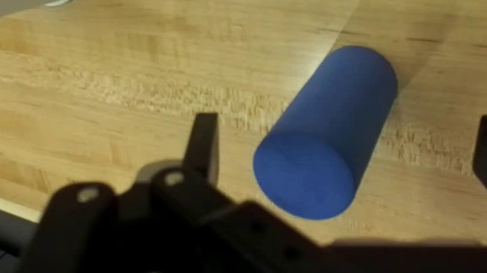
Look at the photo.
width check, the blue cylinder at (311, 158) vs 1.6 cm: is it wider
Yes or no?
Yes
